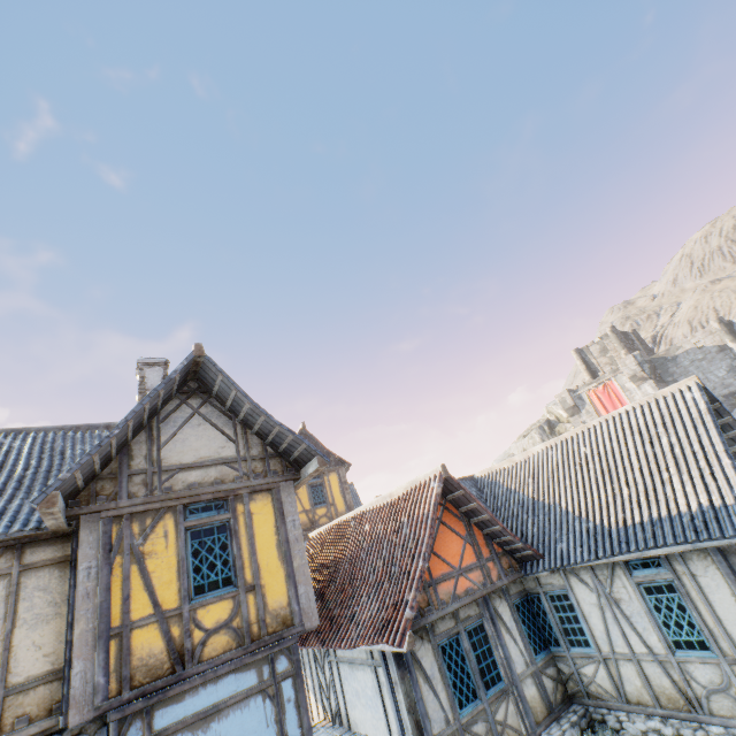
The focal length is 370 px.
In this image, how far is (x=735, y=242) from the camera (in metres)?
78.9

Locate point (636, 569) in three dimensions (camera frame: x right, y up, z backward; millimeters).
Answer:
(5855, -4400, -8023)

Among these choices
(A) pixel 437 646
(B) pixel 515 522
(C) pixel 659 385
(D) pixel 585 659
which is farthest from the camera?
(C) pixel 659 385

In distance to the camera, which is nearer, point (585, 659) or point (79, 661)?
point (79, 661)

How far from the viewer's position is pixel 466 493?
938 centimetres

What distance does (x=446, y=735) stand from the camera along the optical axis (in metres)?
7.41

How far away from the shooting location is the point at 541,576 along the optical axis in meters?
9.83

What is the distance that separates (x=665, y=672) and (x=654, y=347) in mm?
80956

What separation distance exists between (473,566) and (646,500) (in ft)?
13.7

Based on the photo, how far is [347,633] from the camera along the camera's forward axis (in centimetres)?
865

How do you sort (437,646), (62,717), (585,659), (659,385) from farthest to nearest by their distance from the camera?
1. (659,385)
2. (585,659)
3. (437,646)
4. (62,717)

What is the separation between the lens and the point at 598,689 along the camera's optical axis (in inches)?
340

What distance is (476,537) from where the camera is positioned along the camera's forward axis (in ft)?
31.8

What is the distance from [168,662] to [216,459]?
3.57 m

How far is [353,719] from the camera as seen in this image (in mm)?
8844

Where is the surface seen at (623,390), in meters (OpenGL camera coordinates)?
(26.18, -2.29, -37.66)

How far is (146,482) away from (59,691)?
337 centimetres

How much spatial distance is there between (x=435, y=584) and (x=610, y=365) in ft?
147

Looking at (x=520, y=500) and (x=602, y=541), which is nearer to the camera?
(x=602, y=541)

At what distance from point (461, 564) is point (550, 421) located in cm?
4447

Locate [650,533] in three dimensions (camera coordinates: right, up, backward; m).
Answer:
(5.84, -3.41, -7.61)

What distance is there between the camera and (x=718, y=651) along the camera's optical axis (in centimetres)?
689

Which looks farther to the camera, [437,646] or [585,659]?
[585,659]
